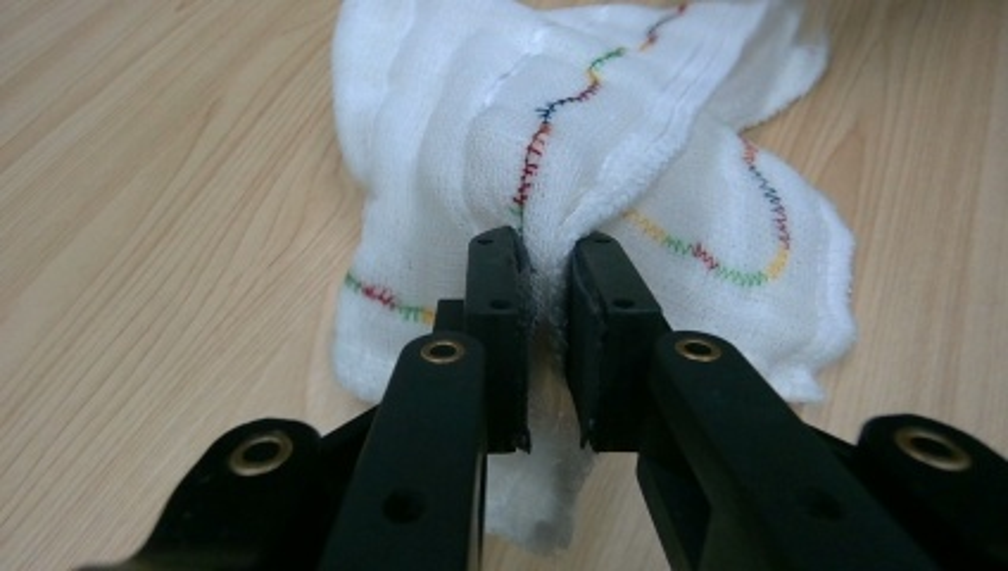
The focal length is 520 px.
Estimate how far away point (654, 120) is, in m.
0.116
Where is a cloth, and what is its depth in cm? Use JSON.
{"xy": [547, 122], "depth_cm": 11.3}
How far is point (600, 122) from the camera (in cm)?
11.5
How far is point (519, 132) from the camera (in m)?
0.110
